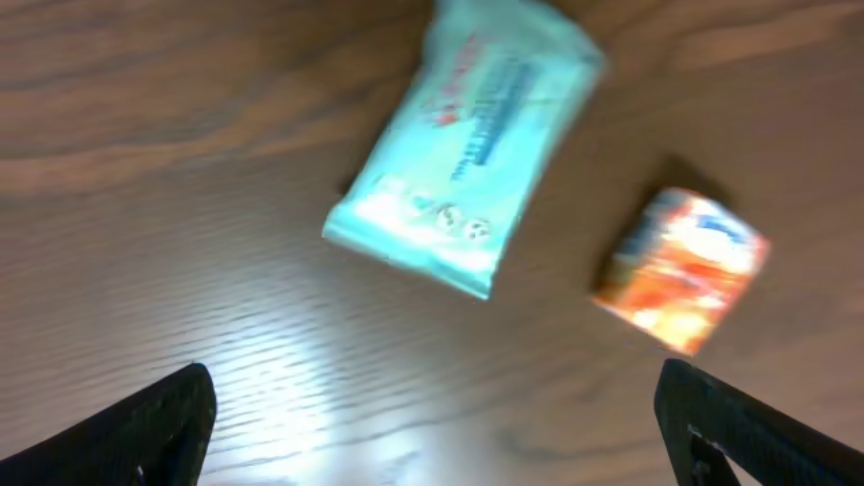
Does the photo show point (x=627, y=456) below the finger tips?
Yes.
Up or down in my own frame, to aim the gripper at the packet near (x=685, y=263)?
Move the gripper down.
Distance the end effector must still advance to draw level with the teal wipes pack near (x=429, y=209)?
11.5 centimetres from the fingertips.
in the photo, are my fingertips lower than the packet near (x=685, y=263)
Yes.
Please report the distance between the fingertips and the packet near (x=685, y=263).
The packet near (x=685, y=263) is 18.4 centimetres away.
